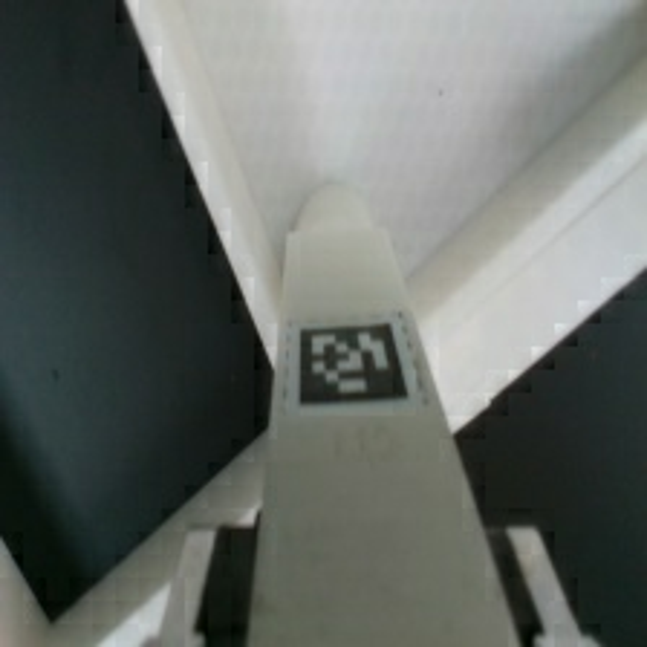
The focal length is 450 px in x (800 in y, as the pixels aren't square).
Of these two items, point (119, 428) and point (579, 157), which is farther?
point (119, 428)

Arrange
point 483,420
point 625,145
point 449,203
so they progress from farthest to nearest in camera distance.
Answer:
point 483,420 > point 449,203 > point 625,145

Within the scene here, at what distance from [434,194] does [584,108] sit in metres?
0.056

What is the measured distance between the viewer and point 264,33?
15.9 cm

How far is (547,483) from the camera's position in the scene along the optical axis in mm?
203

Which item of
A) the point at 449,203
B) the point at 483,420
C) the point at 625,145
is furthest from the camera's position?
the point at 483,420

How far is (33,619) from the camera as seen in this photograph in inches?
8.07

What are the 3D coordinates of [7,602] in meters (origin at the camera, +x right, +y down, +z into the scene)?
(-0.139, 0.069, 0.197)

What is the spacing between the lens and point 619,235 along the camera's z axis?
0.151 m

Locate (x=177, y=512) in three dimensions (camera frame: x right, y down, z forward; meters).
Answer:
(-0.066, 0.048, 0.201)

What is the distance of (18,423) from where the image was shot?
7.50 inches

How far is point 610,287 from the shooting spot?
155mm

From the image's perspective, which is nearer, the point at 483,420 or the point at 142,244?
the point at 142,244

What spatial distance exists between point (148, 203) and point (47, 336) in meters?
0.054

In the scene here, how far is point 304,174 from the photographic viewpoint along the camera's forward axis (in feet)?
0.559

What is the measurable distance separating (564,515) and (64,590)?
22.8 cm

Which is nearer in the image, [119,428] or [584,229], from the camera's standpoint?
[584,229]

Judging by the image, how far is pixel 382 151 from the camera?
0.169 meters

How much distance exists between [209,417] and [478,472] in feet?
0.385

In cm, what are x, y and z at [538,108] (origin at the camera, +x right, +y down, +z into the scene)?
(7.6, -4.3, 16.6)

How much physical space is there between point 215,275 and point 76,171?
0.176ft

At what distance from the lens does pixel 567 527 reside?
0.209m
